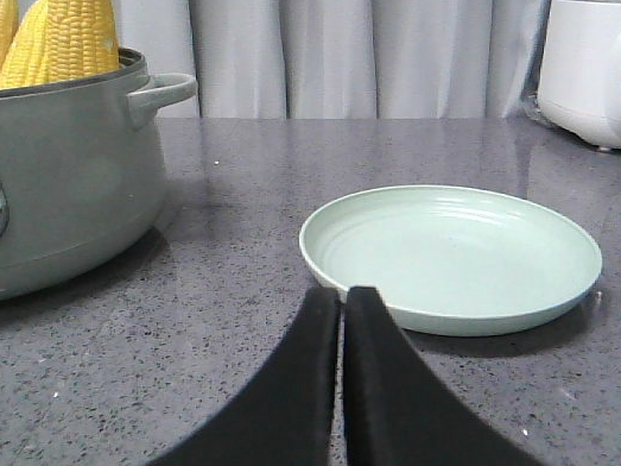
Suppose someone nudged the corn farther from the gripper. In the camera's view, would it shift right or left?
left
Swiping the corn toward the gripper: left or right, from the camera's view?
right
